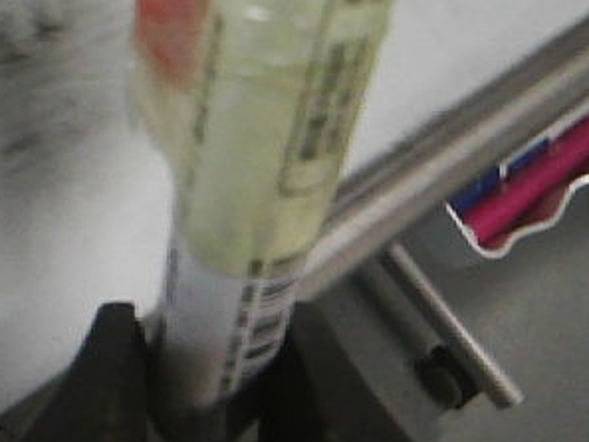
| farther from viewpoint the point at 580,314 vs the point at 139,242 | The point at 580,314. |
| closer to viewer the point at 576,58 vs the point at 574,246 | The point at 576,58. |
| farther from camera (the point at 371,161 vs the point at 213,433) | The point at 371,161. |
